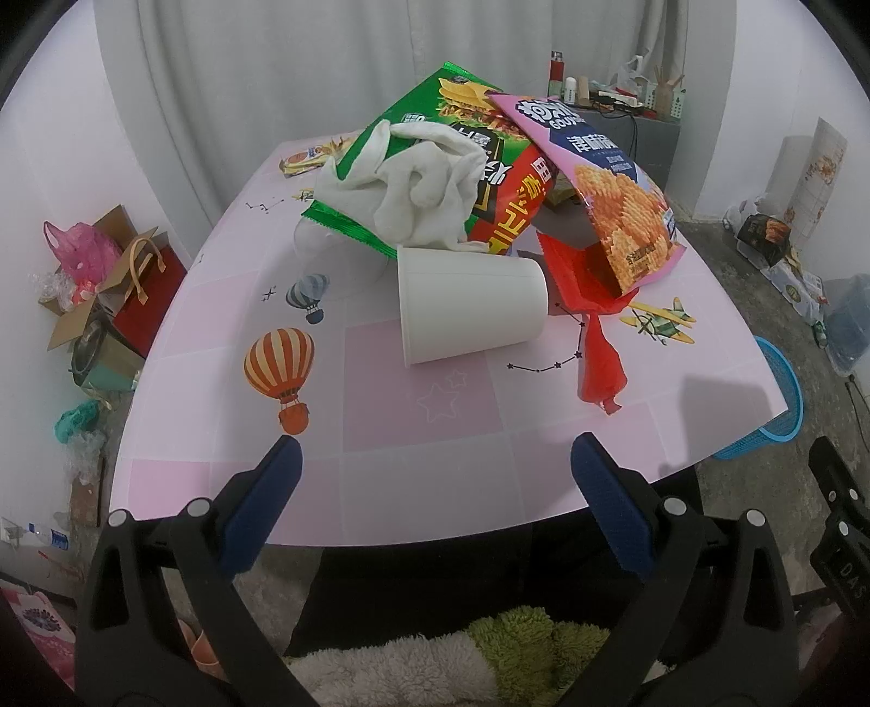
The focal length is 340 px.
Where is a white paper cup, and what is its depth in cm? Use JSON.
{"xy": [468, 310], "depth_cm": 19.2}
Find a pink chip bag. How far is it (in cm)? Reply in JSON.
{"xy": [609, 191], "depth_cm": 22.8}
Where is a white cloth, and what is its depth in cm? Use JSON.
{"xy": [419, 191], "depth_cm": 19.9}
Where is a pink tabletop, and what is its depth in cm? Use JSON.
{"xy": [381, 435], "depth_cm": 19.7}
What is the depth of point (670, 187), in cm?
113.7
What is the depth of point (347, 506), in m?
0.172
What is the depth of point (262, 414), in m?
0.209
